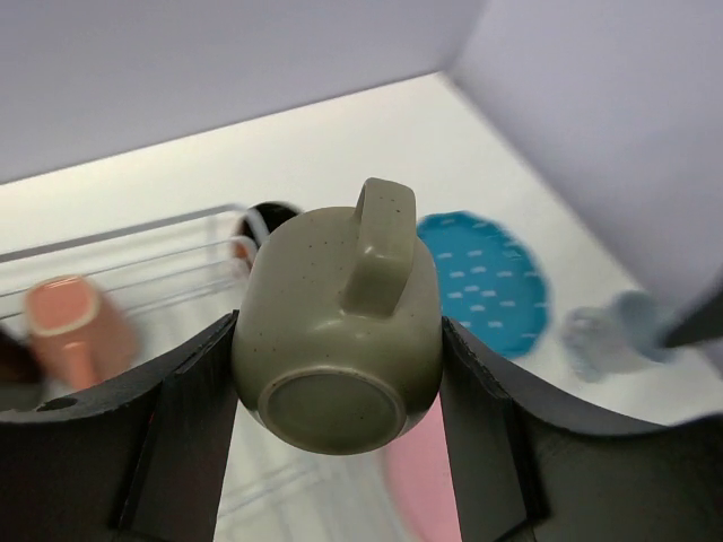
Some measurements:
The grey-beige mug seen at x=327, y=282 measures 5.5 cm across.
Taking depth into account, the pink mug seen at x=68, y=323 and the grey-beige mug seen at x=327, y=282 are 25.5 cm apart.
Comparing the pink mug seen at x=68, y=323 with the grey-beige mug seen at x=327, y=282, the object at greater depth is the pink mug.
